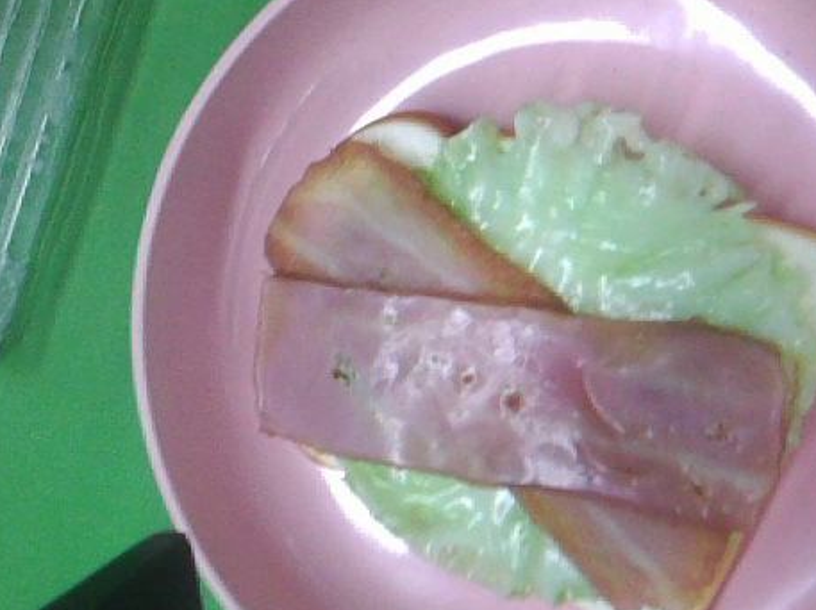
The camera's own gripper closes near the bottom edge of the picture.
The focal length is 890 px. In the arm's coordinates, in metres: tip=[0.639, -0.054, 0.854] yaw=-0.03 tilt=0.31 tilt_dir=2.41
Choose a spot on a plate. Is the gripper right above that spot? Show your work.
Plate: at (768, 61)
Where the gripper would land: (601, 434)
Error right in the image ≈ 0.033 m
Error up in the image ≈ 0.082 m
Image right, in the arm's axes = (cos(yaw), sin(yaw)) = (cos(-0.03), sin(-0.03)) = (1.000, -0.030)
Image up, in the arm's axes = (-sin(yaw), cos(yaw)) = (0.030, 1.000)
Move = error right * image right + error up * image up = 0.033 * (1.000, -0.030) + 0.082 * (0.030, 1.000) = (0.035, 0.081) m
Goal = tip + move = (0.639, -0.054) + (0.035, 0.081) = (0.674, 0.027) m
Distance to move = sqrt(0.035^2 + 0.081^2) = 0.088 m
Lined up (within 0.02 m)? 0.088 >= 0.02, so no
